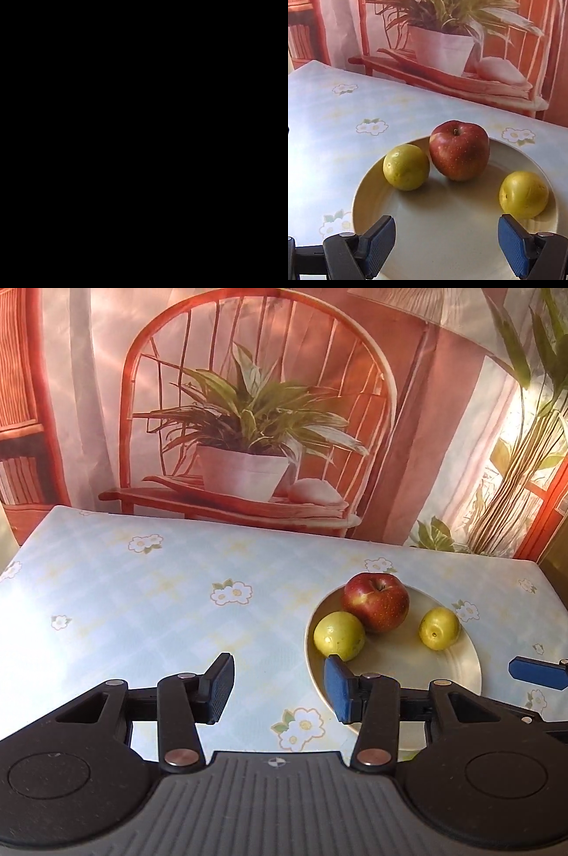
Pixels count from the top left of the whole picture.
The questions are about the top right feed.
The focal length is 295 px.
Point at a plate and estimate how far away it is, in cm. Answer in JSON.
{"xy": [455, 254], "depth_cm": 25.4}
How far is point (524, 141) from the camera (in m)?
0.375
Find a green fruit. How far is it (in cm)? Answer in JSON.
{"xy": [405, 167], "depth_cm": 28.7}
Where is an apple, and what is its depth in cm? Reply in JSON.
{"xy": [459, 150], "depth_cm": 28.1}
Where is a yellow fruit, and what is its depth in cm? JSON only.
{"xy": [523, 195], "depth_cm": 25.5}
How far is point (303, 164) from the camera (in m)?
0.352
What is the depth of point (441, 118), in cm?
41.8
